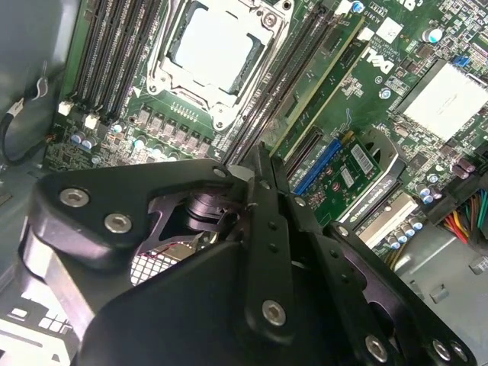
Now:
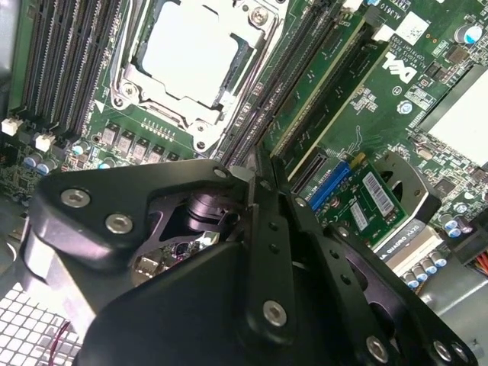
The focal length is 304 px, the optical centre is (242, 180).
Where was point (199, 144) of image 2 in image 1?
[218, 124]
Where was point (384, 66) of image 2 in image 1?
[368, 60]
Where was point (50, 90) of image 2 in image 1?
[98, 78]
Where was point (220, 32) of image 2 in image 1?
[238, 32]
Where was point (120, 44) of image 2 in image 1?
[158, 41]
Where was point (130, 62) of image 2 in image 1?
[165, 56]
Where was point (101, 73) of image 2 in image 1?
[140, 65]
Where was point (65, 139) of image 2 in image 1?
[109, 119]
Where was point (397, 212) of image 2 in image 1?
[375, 170]
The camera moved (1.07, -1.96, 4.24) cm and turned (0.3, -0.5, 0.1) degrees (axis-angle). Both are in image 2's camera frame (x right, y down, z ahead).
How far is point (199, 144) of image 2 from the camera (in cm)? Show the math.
Match in image 1: (218, 124)
Lens distortion: small
With the camera's turn undone = (218, 124) rotated by (-0.3, 0.5, -0.1) degrees = (221, 126)
Parallax in x = 221 - 199 = 22 px
Pixels from centre = 221 - 242 = -21 px
Depth = (focal length · move right - pixels from centre · move ahead) / parallax = (304 · 1.07 - (-21) · 4.24) / 22 = (325.28 - (-89.04)) / 22 = 414.32 / 22 = 18.8 cm
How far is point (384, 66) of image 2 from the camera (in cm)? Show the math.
Match in image 1: (368, 60)
Lens distortion: small
With the camera's turn undone = (368, 60) rotated by (-0.3, 0.5, -0.1) degrees = (371, 61)
Parallax in x = 371 - 384 = -13 px
Pixels from centre = 371 - 242 = 129 px
Depth = (focal length · move right - pixels from centre · move ahead) / parallax = (304 · 1.07 - 129 · 4.24) / (-13) = (325.28 - 546.96) / (-13) = -221.68 / (-13) = 17.1 cm
